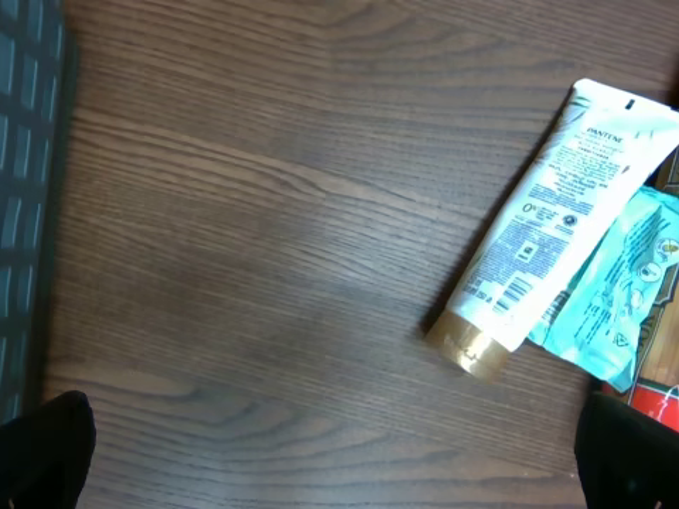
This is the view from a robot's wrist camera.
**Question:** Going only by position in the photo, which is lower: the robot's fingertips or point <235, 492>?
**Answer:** Point <235, 492> is lower in the photo.

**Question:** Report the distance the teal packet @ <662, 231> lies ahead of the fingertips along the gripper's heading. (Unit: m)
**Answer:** Estimated 0.186 metres.

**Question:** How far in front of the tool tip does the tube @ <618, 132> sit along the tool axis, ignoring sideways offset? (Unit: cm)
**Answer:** It's 22.3 centimetres.

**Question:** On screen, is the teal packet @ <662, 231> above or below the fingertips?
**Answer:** The teal packet @ <662, 231> appears above the fingertips in the photo.

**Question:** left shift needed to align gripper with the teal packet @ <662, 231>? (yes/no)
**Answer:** no

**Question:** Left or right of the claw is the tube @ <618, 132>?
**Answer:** Right, no doubt.

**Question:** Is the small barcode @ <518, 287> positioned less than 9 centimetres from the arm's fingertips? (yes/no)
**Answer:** no

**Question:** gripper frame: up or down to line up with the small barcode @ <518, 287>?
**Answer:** Move the gripper down.

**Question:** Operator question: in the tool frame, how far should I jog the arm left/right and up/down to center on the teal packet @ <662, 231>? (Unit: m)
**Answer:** Go 0.205 metres to the right and 0.037 metres down.

